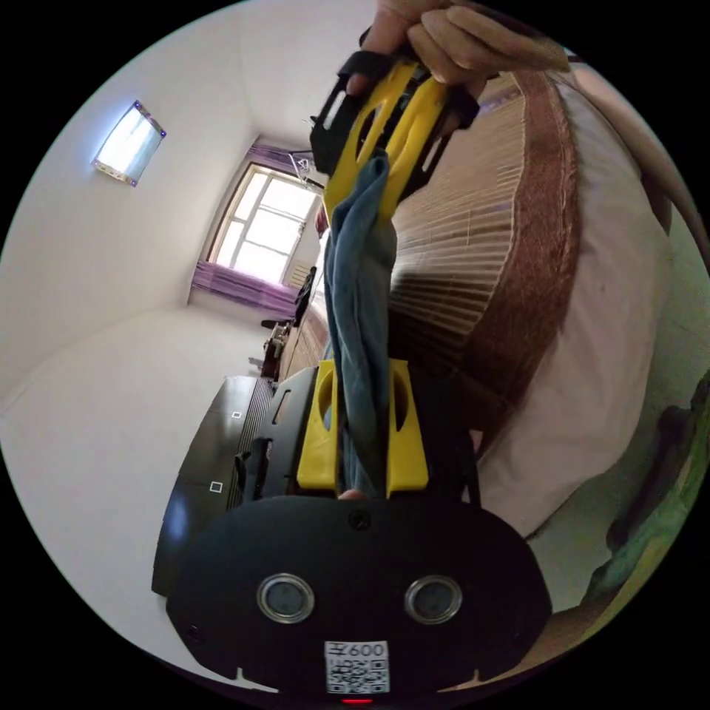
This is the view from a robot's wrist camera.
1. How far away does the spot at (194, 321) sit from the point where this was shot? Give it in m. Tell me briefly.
Somewhere near 2.91 metres.
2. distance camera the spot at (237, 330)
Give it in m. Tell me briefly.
It's roughly 3.38 metres from the lens.
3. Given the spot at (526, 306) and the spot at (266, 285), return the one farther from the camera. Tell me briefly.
The spot at (266, 285), by depth.
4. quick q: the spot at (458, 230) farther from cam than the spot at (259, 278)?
No
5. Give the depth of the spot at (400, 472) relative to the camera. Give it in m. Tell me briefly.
It's roughly 0.06 metres from the lens.
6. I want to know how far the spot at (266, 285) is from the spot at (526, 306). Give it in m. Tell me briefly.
Approximately 4.23 metres.
